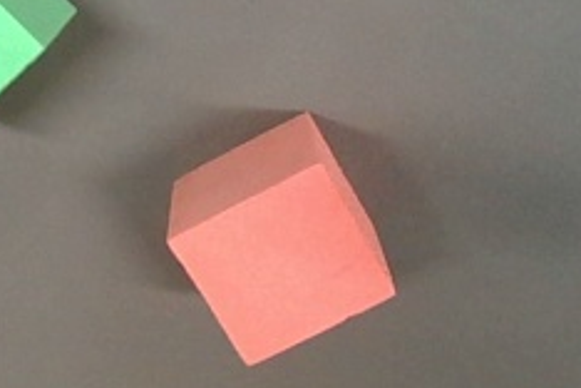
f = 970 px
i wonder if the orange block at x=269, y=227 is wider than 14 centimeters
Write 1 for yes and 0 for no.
0
